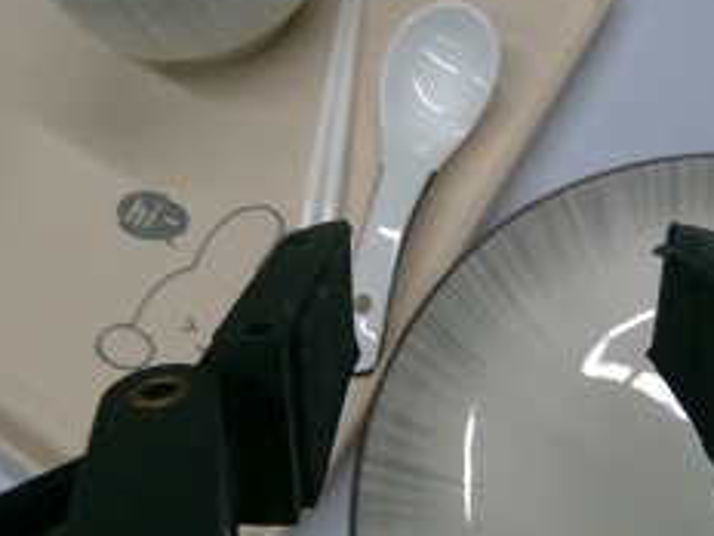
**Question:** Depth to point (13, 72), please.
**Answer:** Approximately 31.5 cm.

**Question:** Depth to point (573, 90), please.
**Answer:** Approximately 23.4 cm.

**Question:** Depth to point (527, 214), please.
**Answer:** Approximately 18.0 cm.

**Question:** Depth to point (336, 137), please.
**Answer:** Approximately 24.4 cm.

